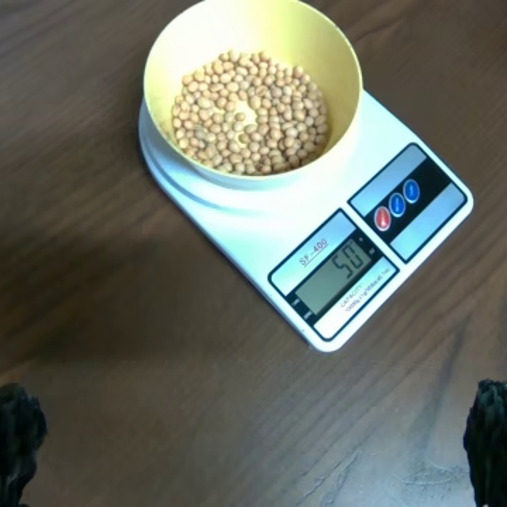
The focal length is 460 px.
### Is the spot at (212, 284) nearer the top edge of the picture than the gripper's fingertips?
Yes.

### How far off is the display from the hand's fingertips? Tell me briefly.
Measured from the fingertips, the display is 20.0 centimeters away.

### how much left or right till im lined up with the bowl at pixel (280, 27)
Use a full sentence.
Relative to the jaws, the side-to-side position of the bowl is 1.5 centimeters right.

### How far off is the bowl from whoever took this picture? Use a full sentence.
The picture puts the bowl at a depth of 28.8 centimeters.

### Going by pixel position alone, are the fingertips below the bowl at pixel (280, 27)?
Yes.

